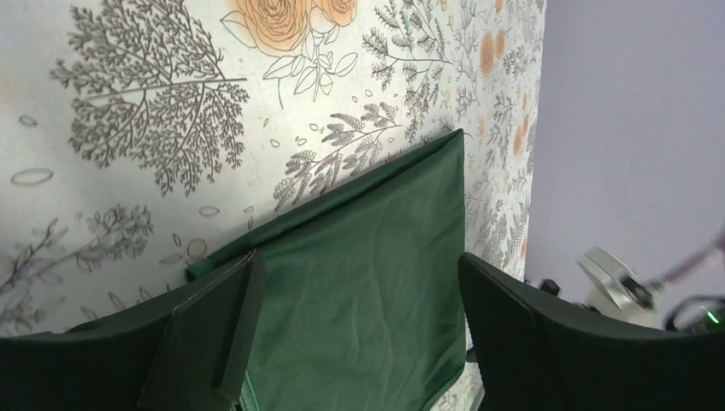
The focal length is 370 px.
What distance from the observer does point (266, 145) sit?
151mm

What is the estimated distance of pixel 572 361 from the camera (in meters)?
0.07

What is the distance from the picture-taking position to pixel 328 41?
17.0 cm

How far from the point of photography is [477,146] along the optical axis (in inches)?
14.36

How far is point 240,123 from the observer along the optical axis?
0.456 ft

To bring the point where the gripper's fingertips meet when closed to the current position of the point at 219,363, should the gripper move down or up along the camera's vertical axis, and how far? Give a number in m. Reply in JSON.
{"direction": "down", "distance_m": 0.025}

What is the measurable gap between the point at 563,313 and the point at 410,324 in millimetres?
225

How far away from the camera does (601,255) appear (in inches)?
12.50

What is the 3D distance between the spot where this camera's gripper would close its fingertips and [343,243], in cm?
5.2

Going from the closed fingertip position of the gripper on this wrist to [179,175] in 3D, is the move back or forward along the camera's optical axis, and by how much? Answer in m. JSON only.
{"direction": "back", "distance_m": 0.026}

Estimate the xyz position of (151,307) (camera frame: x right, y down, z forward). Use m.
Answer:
(-0.050, 0.023, 0.086)

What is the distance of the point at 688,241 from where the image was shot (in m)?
0.59

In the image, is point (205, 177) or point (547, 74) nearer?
point (205, 177)

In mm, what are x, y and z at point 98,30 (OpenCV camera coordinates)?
(-72, -48, 98)

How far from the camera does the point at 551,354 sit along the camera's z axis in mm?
74

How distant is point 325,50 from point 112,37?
3.54 inches

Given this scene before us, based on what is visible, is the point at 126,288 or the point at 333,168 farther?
the point at 333,168

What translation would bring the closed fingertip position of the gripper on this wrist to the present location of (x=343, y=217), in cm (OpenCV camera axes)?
(-0.9, -1.5, 4.6)

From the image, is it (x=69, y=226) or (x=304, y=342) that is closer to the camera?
(x=69, y=226)

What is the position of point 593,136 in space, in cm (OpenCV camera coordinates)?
(37.4, -11.9, 59.3)

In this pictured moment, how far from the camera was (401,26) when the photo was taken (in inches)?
8.59

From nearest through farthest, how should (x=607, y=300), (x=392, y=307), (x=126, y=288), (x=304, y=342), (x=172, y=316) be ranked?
(x=172, y=316)
(x=126, y=288)
(x=304, y=342)
(x=392, y=307)
(x=607, y=300)

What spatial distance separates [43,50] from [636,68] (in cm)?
66.1

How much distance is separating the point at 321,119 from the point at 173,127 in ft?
0.24

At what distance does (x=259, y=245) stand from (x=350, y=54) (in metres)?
0.10

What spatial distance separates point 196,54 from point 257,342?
11.7 centimetres

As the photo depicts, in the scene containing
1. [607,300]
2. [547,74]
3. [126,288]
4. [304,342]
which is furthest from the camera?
[547,74]
